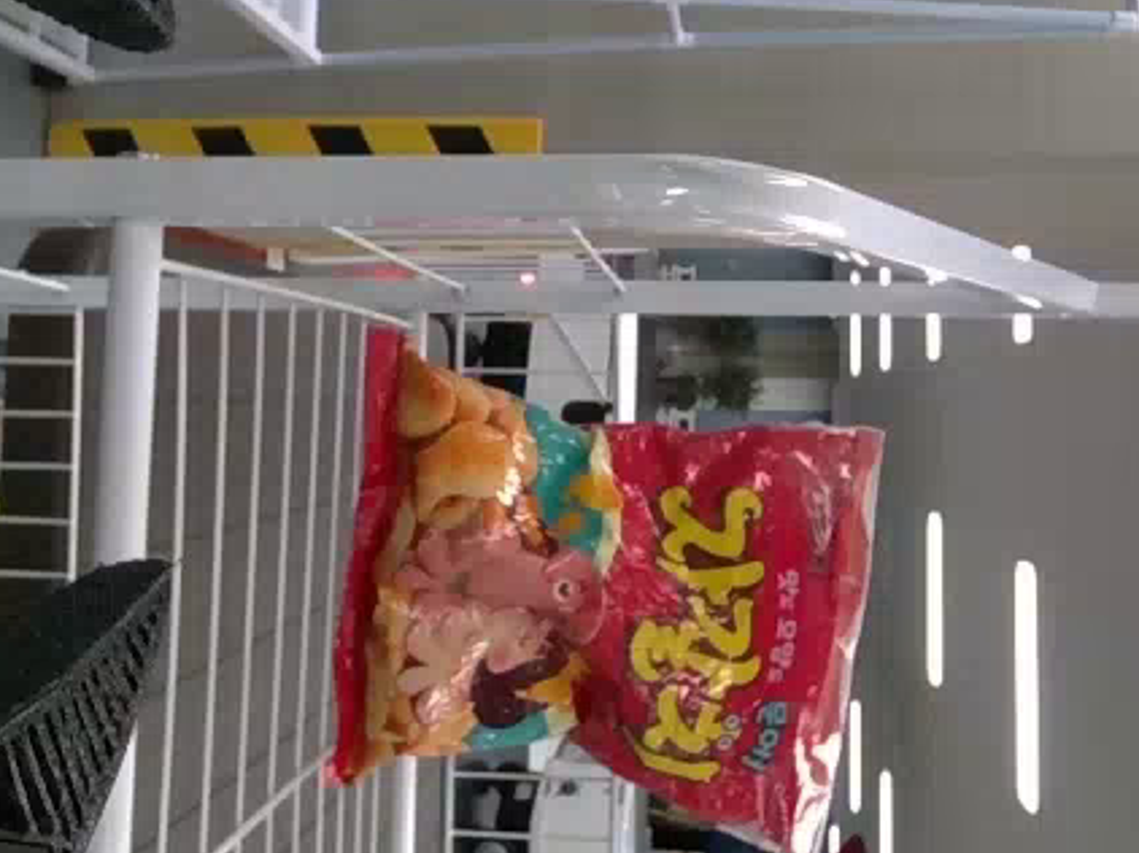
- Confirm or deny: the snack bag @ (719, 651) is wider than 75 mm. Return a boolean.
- true
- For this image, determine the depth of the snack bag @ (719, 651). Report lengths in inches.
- around 16.5 in
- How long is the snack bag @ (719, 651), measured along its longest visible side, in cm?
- around 15.3 cm
